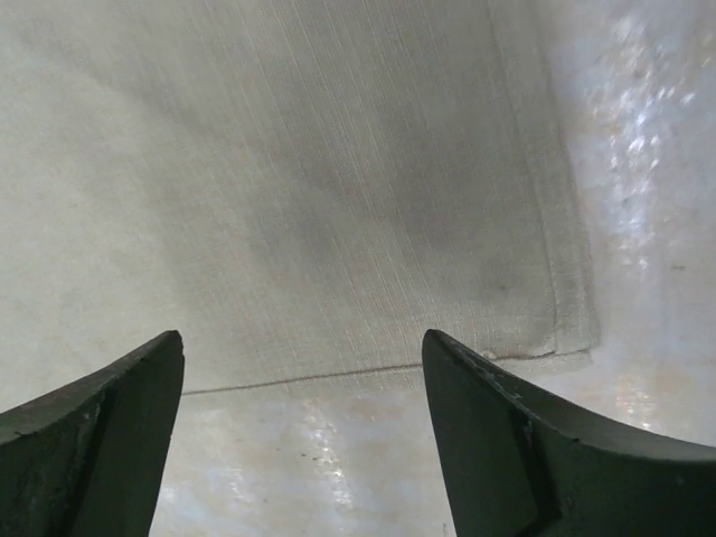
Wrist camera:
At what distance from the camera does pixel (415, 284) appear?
0.169m

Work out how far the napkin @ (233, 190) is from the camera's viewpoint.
0.171m

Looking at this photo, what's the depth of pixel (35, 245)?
0.209m

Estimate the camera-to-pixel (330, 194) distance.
0.162m

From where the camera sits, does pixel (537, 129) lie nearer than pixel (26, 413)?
nope

